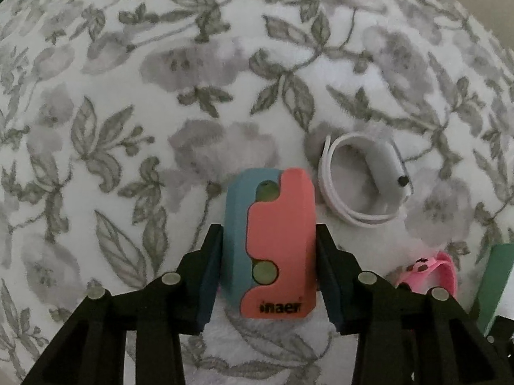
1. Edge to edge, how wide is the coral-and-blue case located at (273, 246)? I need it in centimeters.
4.0
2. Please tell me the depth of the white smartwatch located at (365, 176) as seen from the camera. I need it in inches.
5.9
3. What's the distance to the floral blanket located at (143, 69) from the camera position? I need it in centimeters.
16.2
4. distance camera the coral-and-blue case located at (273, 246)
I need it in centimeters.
10.1
